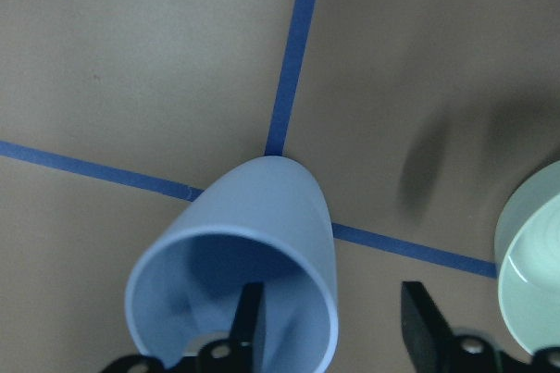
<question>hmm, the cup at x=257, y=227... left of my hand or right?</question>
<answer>Left, as far as I can tell.</answer>
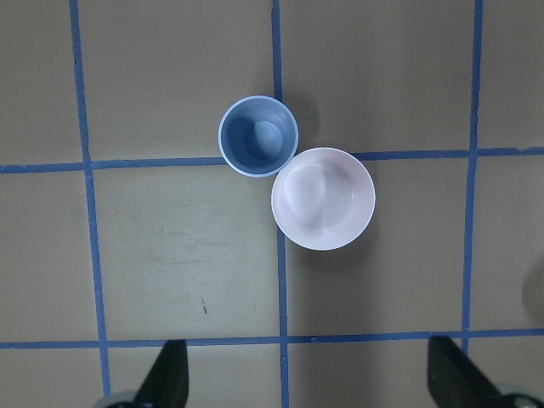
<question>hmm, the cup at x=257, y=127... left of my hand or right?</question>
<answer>Left, as far as I can tell.</answer>
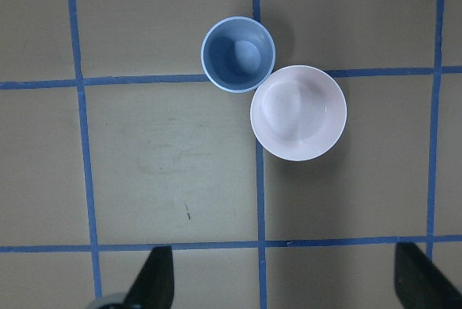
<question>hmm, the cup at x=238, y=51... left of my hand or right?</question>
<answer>Left, as far as I can tell.</answer>
